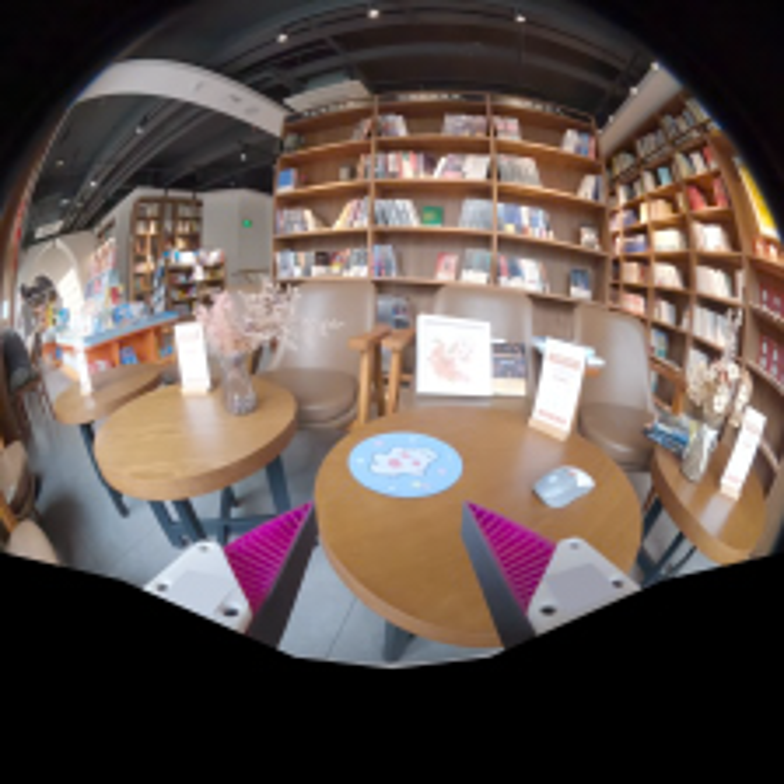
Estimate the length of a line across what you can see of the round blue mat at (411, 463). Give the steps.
Real size ≈ 20.4 cm
Edge pixels: (348, 463), (460, 463)
Size in pixels = 460 − 348 = 112 px
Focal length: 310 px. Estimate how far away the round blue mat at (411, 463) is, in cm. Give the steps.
Depth = focal length × real size / size in pixels = 310 × 20.4 / 112 = 56.5 cm
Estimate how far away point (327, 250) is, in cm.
234.4
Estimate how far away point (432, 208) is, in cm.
200.0
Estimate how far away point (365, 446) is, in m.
0.589
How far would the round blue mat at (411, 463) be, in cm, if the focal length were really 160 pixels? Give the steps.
Depth = focal length × real size / size in pixels = 160 × 20.4 / 112 = 29.1 cm
